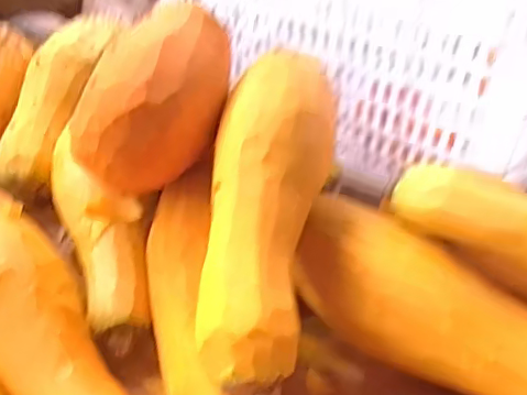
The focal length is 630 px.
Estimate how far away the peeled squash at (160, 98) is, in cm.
66.1
